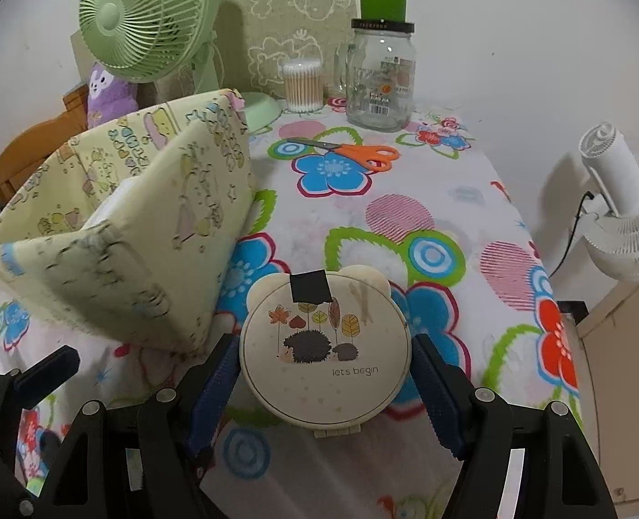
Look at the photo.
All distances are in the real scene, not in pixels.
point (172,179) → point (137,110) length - 43.7 cm
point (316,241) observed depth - 19.7 cm
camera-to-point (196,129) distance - 12.5 cm
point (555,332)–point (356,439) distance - 15.0 cm
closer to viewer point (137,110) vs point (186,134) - point (186,134)
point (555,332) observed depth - 13.6 cm
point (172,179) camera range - 10.7 cm
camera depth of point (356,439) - 11.4 cm
